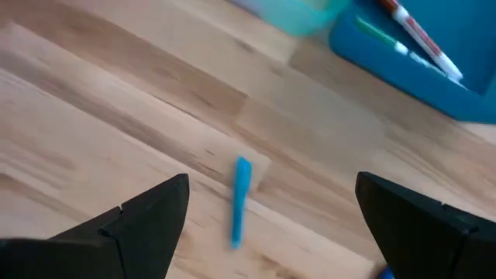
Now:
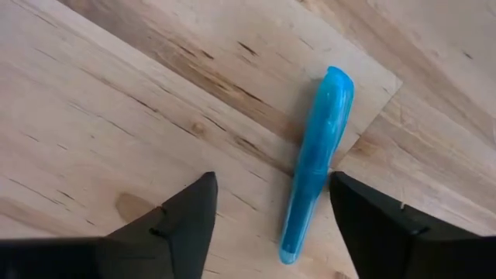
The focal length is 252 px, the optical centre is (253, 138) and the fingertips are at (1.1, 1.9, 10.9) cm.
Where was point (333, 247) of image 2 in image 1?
[260, 239]
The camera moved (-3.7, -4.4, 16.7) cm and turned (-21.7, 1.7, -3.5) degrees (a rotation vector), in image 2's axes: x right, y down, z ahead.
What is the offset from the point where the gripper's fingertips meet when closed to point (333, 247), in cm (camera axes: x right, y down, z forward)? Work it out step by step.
In image 1: (260, 239)
Lens distortion: small
Without the rotation = (260, 239) rotated by (21.7, -1.7, 3.5) degrees = (249, 139)
Parallax in y = 139 - 247 = -108 px
Pixels from centre = 139 - 138 = 1 px
Depth = (focal length · move down - pixels from centre · move ahead) / parallax = (252 · (-4.4) - 1 · 16.7) / (-108) = (-1108.8 - 16.7) / (-108) = -1125.5 / (-108) = 10.4 cm
Right of the camera = (x - centre x) · depth / focal length = (333 - 253) · 10.4 / 252 = 3.3 cm
Down from the camera = (y - centre y) · depth / focal length = (247 - 138) · 10.4 / 252 = 4.5 cm
Offset = (right, down, depth) - fingertips = (3.3, 4.5, 10.4) - (1.1, 1.9, 10.9) = (2.2, 2.6, -0.5) cm
Between the fingers? no
